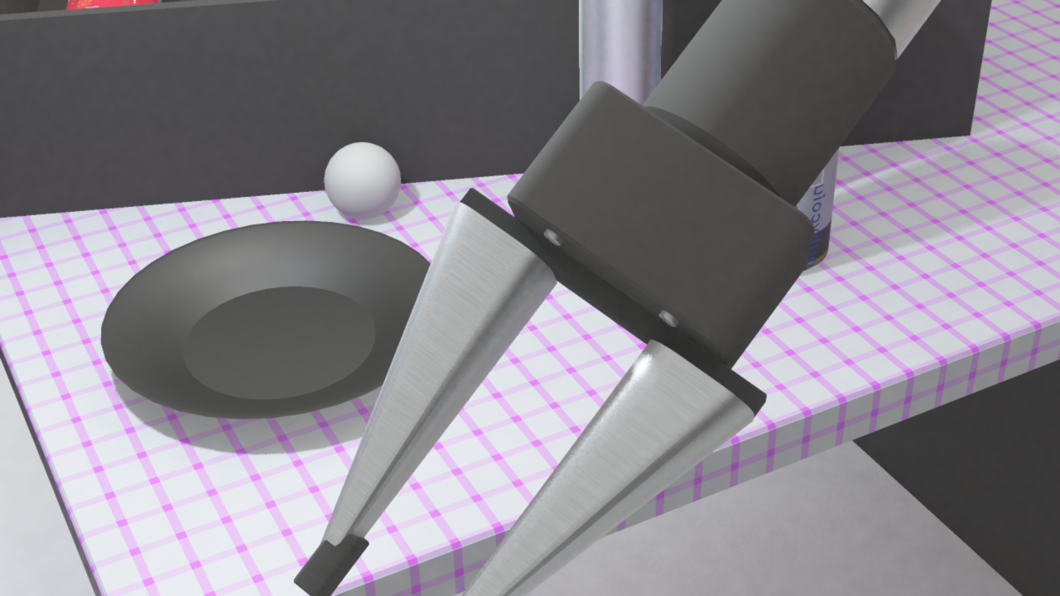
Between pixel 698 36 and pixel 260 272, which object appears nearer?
pixel 698 36

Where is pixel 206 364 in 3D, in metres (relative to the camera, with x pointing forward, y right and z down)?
(0.749, -0.158, 0.033)

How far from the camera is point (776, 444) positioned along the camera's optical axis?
714mm

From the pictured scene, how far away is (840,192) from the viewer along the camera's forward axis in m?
0.878

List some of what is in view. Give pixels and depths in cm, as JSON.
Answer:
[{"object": "ball", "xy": [362, 180], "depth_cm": 83.7}]

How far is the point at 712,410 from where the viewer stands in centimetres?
35.5

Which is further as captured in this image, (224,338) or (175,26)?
(175,26)

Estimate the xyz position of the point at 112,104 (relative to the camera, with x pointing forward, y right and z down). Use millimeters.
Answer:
(844, -231, -107)

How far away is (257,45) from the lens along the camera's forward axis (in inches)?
32.92

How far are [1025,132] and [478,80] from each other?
1.108 feet

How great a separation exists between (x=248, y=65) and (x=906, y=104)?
0.386 m

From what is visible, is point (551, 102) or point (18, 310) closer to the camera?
point (18, 310)

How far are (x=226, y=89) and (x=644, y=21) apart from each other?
239 millimetres

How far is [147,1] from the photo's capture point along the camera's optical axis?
39.12 inches

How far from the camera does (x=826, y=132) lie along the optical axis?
369 mm

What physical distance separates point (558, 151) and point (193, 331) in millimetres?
447

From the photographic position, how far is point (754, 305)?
1.158 feet

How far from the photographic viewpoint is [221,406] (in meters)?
0.705
